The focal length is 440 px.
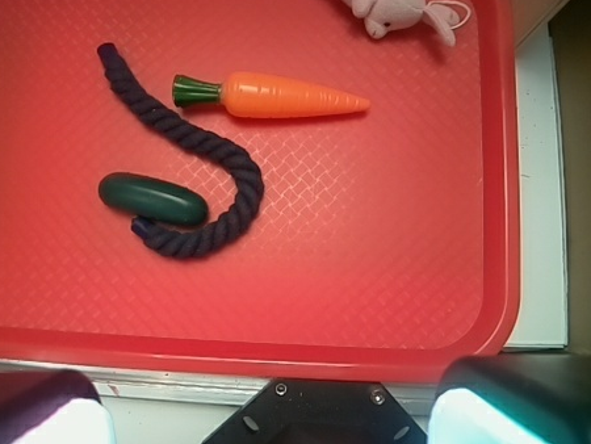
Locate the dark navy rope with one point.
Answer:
(201, 149)

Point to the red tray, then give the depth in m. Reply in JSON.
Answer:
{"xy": [409, 287], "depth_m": 0.288}

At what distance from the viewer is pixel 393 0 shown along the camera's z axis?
285 mm

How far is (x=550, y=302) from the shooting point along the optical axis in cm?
29.7

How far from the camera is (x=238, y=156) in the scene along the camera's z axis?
0.28 meters

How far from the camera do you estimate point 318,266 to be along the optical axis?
287 millimetres

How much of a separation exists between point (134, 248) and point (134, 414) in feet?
0.36

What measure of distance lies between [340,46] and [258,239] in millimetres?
146

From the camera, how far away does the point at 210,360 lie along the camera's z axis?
265mm

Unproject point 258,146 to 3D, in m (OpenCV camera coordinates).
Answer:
(-0.025, -0.051, 0.295)

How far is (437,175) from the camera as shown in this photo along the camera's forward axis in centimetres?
29.9

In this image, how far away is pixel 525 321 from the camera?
0.29 meters

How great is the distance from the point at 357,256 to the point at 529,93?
0.560 feet

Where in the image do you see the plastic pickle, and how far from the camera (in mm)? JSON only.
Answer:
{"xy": [153, 200], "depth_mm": 269}

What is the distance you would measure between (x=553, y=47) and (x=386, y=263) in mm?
200

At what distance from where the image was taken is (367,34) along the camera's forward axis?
1.013ft

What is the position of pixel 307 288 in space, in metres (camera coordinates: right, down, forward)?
(0.008, 0.043, 0.285)
